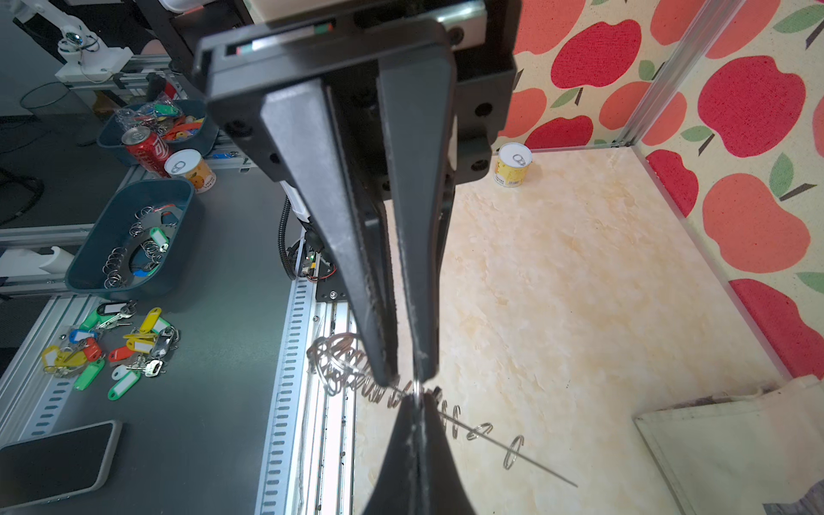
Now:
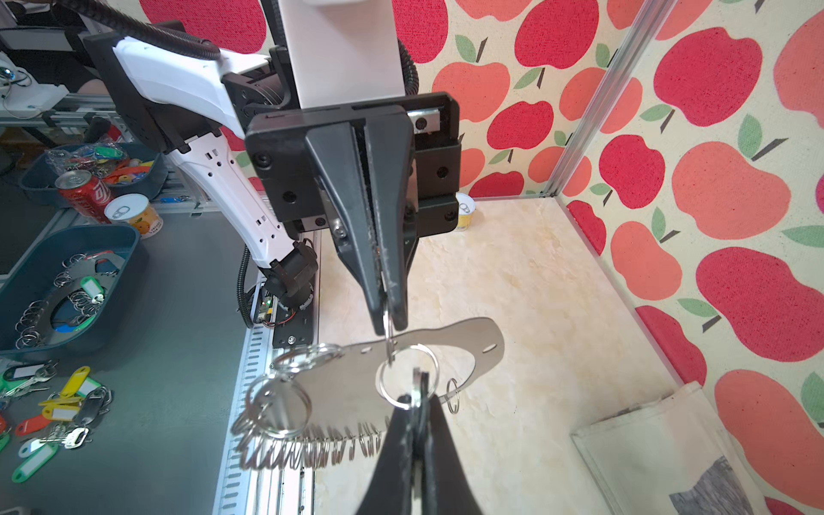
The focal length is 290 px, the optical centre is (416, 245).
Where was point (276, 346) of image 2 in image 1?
[319, 300]
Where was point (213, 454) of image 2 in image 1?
[264, 395]
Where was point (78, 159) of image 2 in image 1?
[141, 117]
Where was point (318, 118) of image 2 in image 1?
moved
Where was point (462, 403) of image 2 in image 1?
[507, 372]
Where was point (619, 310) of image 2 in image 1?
[707, 283]
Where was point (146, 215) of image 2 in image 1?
[199, 170]
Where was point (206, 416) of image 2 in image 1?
[257, 360]
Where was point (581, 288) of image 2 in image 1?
[659, 254]
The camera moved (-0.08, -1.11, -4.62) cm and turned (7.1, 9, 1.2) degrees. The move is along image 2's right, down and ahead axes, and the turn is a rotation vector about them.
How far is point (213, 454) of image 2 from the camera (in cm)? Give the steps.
Match in image 1: (264, 395)
Lens distortion: small, but non-square pixels can throw off triangulation
Depth ~ 43.7 cm
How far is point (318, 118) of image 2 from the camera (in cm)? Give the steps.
Match in image 1: it moved, so can't triangulate
Depth ~ 12.5 cm
